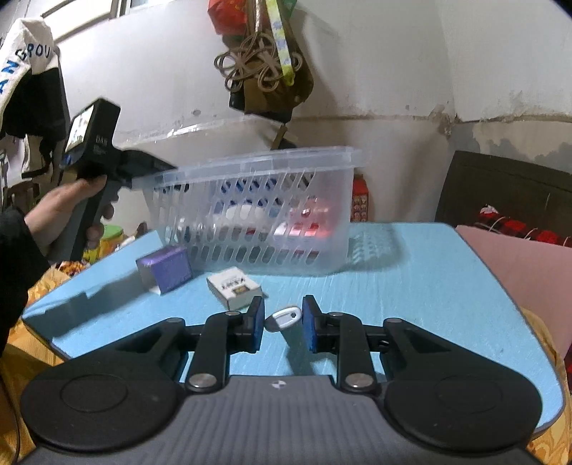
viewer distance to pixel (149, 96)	34.8 inches
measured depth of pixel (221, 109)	36.9 inches
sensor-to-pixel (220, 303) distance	10.0 inches
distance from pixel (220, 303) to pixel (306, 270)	3.8 inches
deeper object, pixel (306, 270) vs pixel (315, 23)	Pixel (315, 23)
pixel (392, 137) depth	40.1 inches
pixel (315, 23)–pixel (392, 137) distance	23.5 inches
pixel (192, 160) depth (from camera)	39.1 inches
